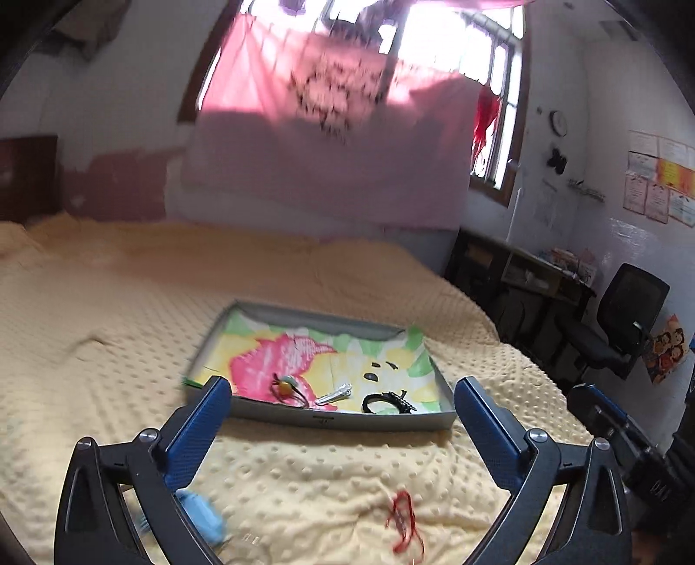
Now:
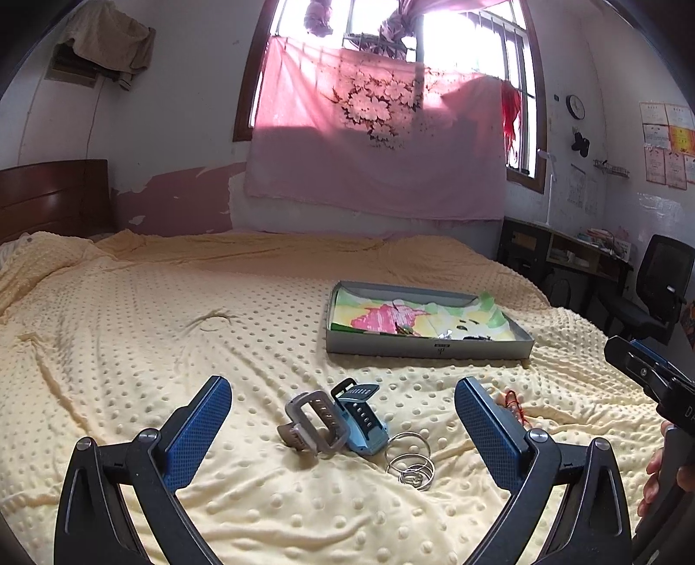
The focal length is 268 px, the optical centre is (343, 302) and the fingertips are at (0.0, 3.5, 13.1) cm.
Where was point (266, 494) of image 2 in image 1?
out of view
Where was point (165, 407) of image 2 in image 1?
[24, 458]
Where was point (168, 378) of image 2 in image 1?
[31, 422]
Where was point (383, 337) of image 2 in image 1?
[244, 402]
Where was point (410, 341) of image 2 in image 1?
[279, 410]
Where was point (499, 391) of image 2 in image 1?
[386, 492]
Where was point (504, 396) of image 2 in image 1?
[393, 498]
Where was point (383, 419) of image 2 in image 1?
[220, 514]
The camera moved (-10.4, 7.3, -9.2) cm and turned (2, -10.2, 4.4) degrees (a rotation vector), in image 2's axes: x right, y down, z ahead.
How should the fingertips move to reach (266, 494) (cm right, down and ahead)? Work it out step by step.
Match in image 1: out of view, so can't triangulate
Depth ≈ 15.1 cm
Right of the camera ≈ -5.6 cm
Down from the camera ≈ 13.9 cm
Offset = (right, down, depth) − fingertips = (-5.6, 13.9, 15.1) − (0.0, 3.5, 13.1) = (-5.6, 10.4, 2.0) cm
Would closing now pinch that exact spot? no
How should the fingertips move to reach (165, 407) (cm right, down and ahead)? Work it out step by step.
Match in image 1: (24, 458)
Lens distortion: too large to triangulate
Depth ≈ 20.1 cm
Right of the camera ≈ -17.1 cm
Down from the camera ≈ 10.0 cm
Offset = (right, down, depth) − fingertips = (-17.1, 10.0, 20.1) − (0.0, 3.5, 13.1) = (-17.1, 6.5, 7.0) cm
Would closing now pinch that exact spot? no
